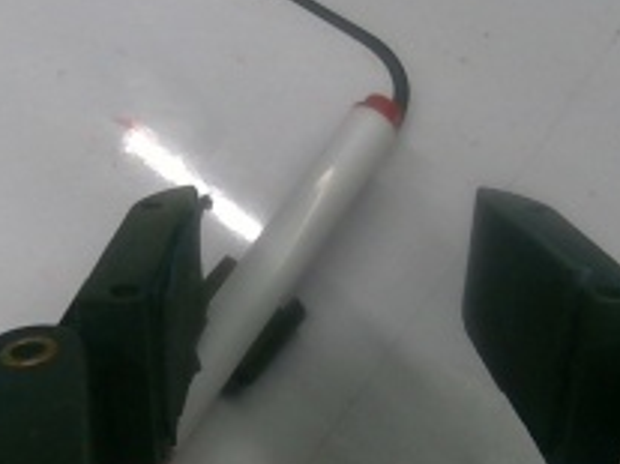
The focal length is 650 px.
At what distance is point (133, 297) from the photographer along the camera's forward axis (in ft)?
0.234

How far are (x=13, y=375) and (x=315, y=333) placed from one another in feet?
0.222

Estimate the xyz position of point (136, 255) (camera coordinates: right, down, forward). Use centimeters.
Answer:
(-2.1, 0.3, 8.0)

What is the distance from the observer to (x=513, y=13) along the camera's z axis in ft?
0.555

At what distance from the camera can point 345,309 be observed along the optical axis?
0.414 feet

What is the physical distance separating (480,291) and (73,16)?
0.114 m

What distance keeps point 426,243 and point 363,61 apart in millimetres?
47

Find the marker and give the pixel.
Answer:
(310,214)

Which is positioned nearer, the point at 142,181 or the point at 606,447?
the point at 606,447

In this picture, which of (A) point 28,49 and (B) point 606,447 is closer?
(B) point 606,447

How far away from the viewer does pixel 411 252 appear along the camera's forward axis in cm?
13.3

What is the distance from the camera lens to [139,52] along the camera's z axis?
5.78 inches

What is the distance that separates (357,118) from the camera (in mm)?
141

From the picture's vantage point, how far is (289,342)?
0.122 meters

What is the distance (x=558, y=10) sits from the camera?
0.171 metres

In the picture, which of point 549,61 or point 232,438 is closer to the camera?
point 232,438

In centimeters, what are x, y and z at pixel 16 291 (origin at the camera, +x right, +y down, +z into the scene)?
(-5.4, 1.1, 11.7)

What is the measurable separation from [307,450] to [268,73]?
0.267ft
